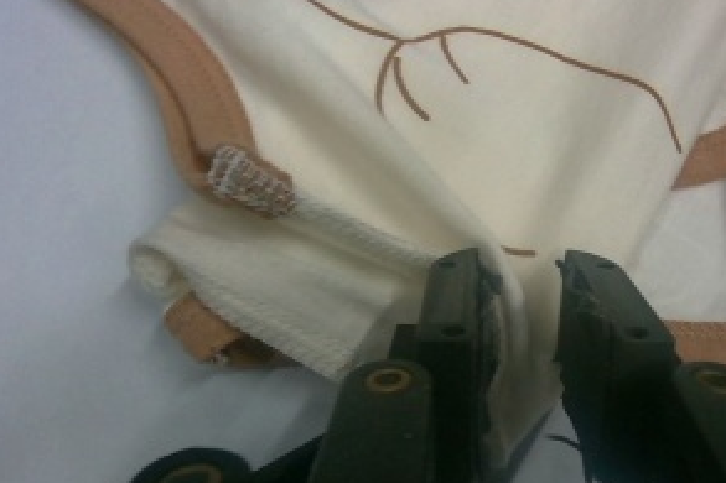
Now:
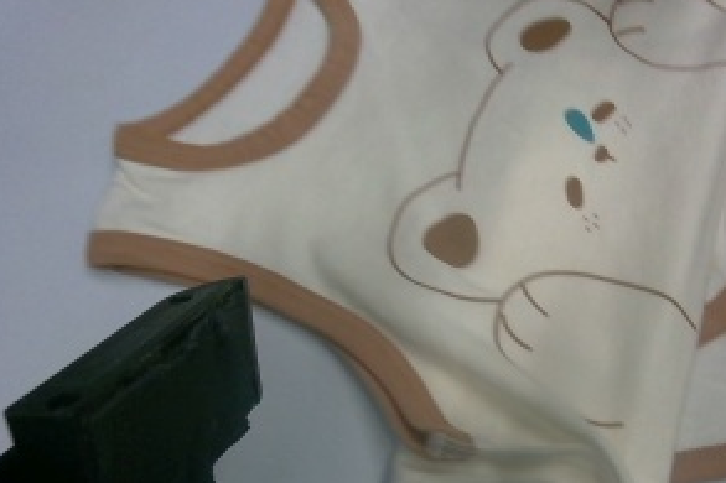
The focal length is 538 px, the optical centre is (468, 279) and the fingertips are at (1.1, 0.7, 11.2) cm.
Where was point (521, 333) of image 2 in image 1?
[418, 92]
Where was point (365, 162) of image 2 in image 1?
out of view
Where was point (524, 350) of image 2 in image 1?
[414, 115]
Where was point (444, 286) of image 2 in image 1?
out of view
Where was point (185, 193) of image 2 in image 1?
out of view
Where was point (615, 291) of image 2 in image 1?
[577, 74]
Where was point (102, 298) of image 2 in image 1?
out of view
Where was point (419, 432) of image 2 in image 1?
[207, 155]
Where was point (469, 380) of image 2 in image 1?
[314, 124]
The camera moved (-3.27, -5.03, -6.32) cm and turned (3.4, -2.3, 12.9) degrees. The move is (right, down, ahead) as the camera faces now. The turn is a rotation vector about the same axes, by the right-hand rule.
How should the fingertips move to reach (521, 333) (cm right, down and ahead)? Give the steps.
Match in image 1: (418, 92)
Lens distortion: small
Corrected for the turn = (418, 92) rotated by (-3.4, 2.3, -12.9) degrees = (404, 141)
Shift in y = 141 − 333 = -192 px
Pixels from centre = 141 − 279 = -138 px
Depth = (focal length × move down − pixels from centre × move ahead) / shift = (538 × (-5.03) − (-138) × (-6.32)) / (-192) = (-2706.14 − 872.16) / (-192) = -3578.3 / (-192) = 18.6 cm
Right of the camera = (x − centre x) × depth / focal length = (521 − 468) × 18.6 / 538 = 1.8 cm
Down from the camera = (y − centre y) × depth / focal length = (333 − 279) × 18.6 / 538 = 1.9 cm
From the fingertips = (right, down, depth) − fingertips = (1.8, 1.9, 18.6) − (1.1, 0.7, 11.2) = (0.7, 1.2, 7.4) cm
Is that point where the fingertips would close? no
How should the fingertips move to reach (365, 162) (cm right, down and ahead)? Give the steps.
Match in image 1: out of view, so can't triangulate
Depth ≈ 21.2 cm
Right of the camera = (x − centre x) × depth / focal length = (365 − 468) × 21.2 / 538 = -4.1 cm
Down from the camera = (y − centre y) × depth / focal length = (162 − 279) × 21.2 / 538 = -4.6 cm
From the fingertips = (right, down, depth) − fingertips = (-4.1, -4.6, 21.2) − (1.1, 0.7, 11.2) = (-5.2, -5.3, 10.0) cm
Is that point where the fingertips would close? no
